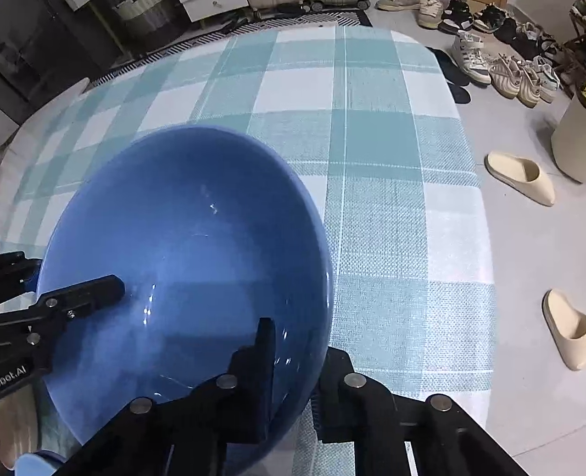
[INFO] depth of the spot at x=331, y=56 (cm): 27.4
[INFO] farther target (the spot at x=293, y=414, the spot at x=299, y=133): spot at x=299, y=133
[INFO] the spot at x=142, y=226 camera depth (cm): 16.2
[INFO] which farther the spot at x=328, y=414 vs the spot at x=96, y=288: spot at x=96, y=288
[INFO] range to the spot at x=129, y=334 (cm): 15.6
